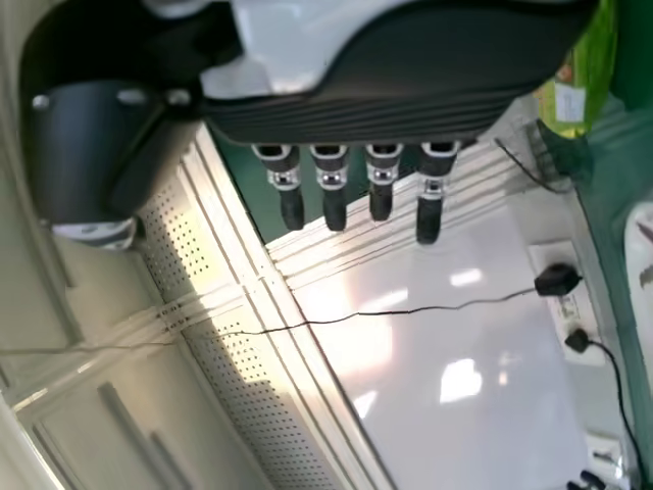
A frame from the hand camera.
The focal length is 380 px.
the camera and the spot at <346, 326> less than 1000 mm apart? Answer yes or no.
=> yes
depth from camera for the spot at <636, 282>
=> That's 283 mm.
Locate a packet and estimate the distance from the camera (millimeters).
=> <584, 77>, 174 mm
